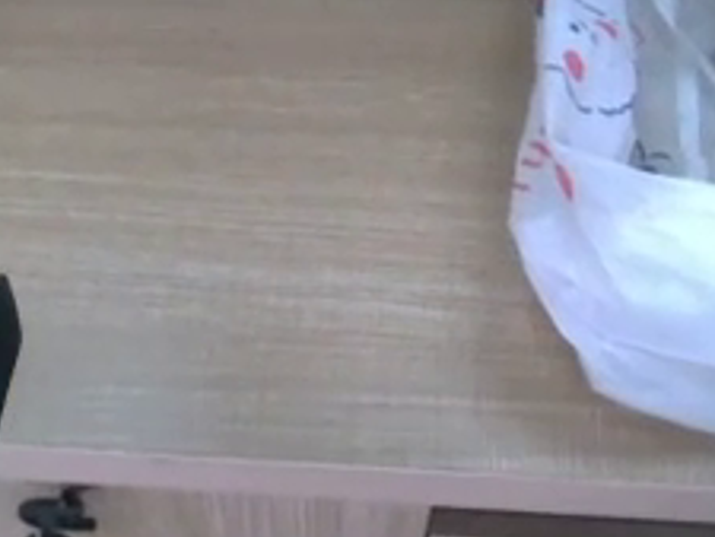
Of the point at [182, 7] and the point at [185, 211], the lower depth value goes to the point at [185, 211].
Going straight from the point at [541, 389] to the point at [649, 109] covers 158 millimeters.
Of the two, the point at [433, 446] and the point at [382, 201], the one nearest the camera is the point at [433, 446].
